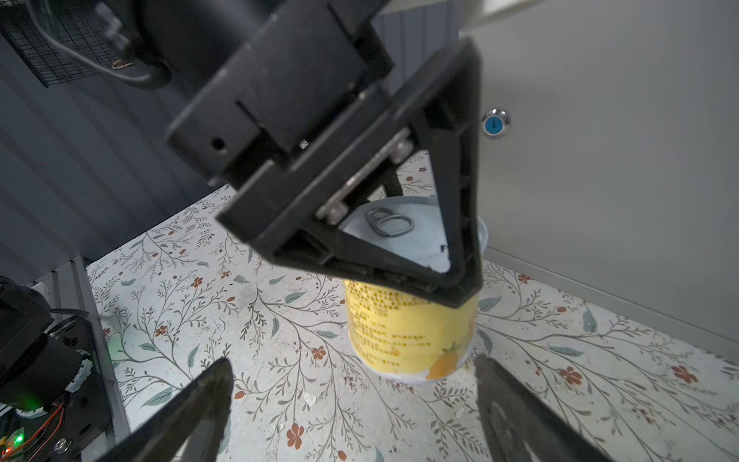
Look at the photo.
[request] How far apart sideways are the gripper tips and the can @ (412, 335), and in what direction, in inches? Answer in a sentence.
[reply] I need to move sideways to line up with the can @ (412, 335), and the move is 1.0 inches to the right.
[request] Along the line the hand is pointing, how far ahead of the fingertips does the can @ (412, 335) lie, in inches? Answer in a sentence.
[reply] Projected onto the approach axis, the distance from the fingertips to the can @ (412, 335) comes to 0.7 inches.
